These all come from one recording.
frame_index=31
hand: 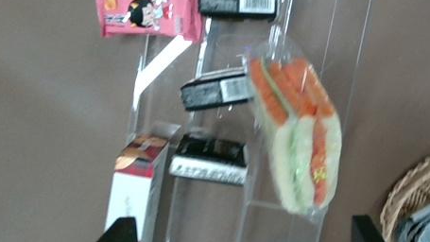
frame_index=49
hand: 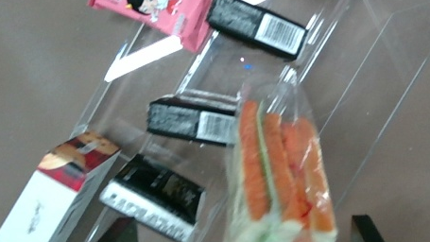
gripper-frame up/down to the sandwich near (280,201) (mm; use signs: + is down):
-1
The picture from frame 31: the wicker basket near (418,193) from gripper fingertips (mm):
391
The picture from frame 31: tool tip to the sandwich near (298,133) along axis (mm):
90
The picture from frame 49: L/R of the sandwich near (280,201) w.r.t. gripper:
right
